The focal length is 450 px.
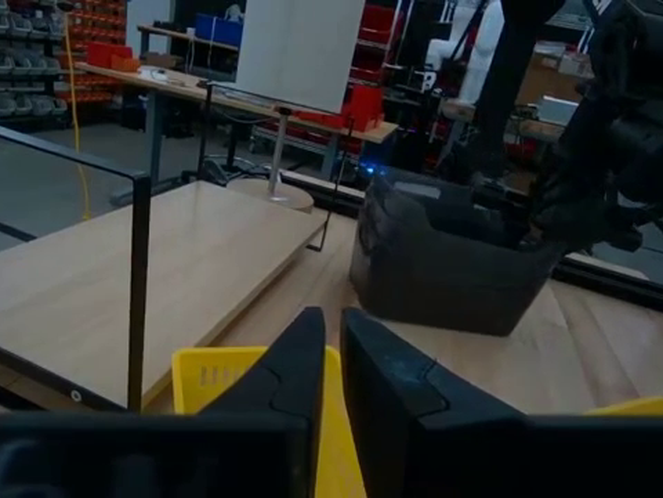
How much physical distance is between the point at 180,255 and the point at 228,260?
4.9 cm

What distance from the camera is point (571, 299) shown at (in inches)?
26.97

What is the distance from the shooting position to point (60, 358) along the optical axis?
0.877 feet

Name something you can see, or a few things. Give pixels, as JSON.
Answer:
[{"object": "yellow basket", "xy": [231, 372]}]

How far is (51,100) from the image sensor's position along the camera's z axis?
3468mm

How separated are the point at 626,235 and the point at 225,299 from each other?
0.36 meters

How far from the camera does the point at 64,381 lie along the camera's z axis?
25.7cm

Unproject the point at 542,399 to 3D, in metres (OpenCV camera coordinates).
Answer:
(0.198, 0.142, 0.435)

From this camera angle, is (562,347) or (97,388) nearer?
(97,388)

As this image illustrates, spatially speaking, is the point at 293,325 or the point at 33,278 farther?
the point at 33,278

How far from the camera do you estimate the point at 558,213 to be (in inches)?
18.01

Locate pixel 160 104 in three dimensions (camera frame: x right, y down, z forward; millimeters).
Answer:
(-1028, -869, 2615)

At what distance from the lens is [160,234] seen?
18.39 inches

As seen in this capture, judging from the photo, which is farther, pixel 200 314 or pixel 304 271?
pixel 304 271

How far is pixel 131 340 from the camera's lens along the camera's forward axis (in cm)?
23.3

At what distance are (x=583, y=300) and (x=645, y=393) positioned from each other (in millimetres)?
224

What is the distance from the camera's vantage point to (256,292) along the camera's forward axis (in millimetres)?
418
